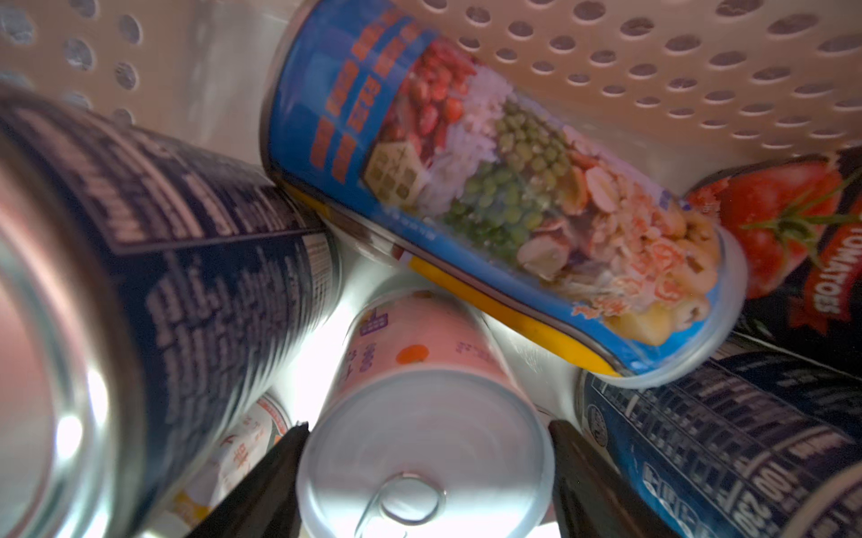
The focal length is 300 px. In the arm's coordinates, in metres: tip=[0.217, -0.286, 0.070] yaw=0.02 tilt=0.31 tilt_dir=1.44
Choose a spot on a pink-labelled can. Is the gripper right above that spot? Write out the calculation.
Pink-labelled can: pixel (429, 453)
Where the gripper would land: (428, 437)
Offset right in the picture ≈ -0.001 m
Offset up in the picture ≈ 0.008 m, after correcting for the viewing angle (in raw pixels, the point is below the landing spot)
Picture right, in the arm's axes = (cos(yaw), sin(yaw)) = (cos(0.02), sin(0.02)) = (1.000, 0.020)
Picture up, in the arm's axes = (-sin(yaw), cos(yaw)) = (-0.020, 1.000)
Move = offset right × picture right + offset up × picture up = -0.001 × (1.000, 0.020) + 0.008 × (-0.020, 1.000) = (-0.001, 0.008) m
Goal = tip + move = (0.217, -0.286) + (-0.001, 0.008) = (0.216, -0.278) m
Distance to move = √((-0.001)² + 0.008²) = 0.008 m
Lined up (within 0.02 m)? 0.008 < 0.02, so yes
